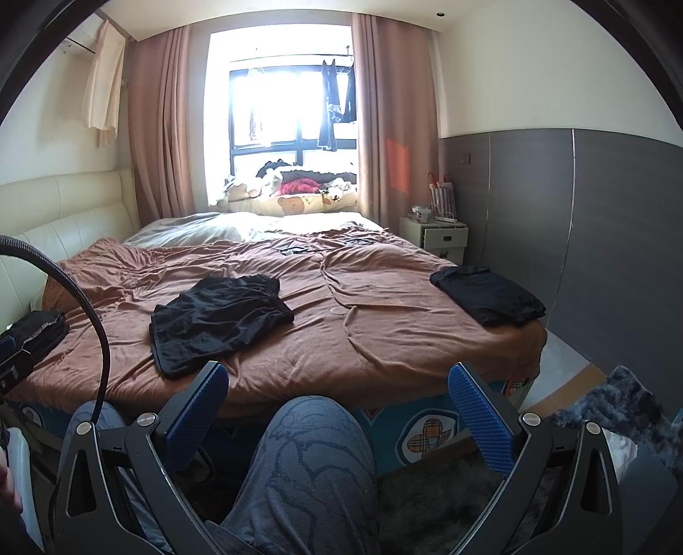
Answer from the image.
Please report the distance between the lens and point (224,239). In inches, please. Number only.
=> 51.2
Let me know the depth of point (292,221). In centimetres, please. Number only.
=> 171.7
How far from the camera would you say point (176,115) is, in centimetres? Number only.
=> 140.7
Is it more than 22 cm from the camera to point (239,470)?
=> Yes
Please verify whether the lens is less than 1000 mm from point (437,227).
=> No
